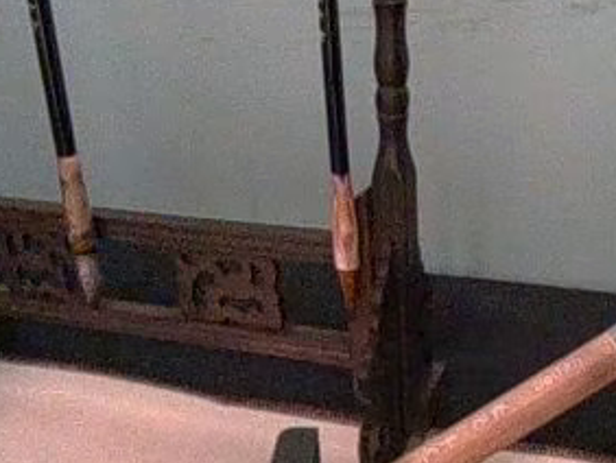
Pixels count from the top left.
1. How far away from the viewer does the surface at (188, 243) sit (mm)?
374 millimeters
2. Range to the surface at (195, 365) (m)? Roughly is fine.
0.46 meters
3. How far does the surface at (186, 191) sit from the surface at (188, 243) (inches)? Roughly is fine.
9 inches
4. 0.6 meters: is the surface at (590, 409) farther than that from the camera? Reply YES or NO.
NO
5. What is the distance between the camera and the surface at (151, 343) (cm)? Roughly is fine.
48 centimeters
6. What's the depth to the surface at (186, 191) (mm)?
597 millimeters
